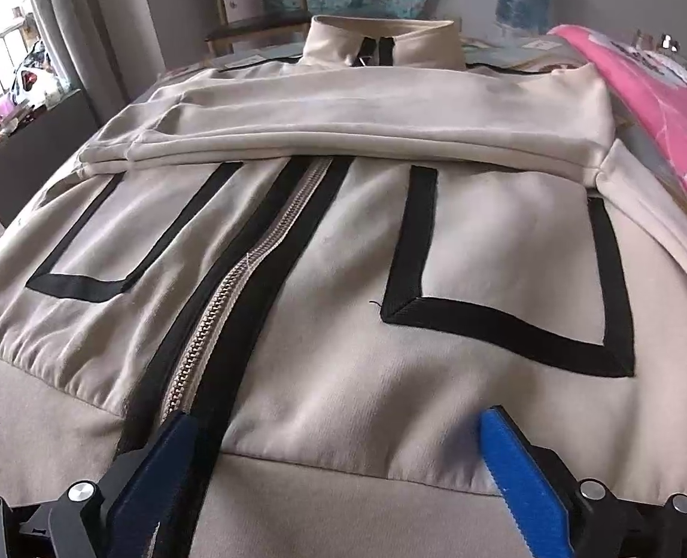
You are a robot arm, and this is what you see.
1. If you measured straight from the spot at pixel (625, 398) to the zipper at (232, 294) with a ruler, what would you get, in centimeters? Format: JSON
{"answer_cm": 15.8}
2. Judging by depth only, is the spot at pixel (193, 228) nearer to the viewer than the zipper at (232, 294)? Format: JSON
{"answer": false}
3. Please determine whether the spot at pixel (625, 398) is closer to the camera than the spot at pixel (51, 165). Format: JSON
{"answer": true}
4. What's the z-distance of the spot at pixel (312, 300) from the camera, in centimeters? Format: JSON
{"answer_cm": 14.3}
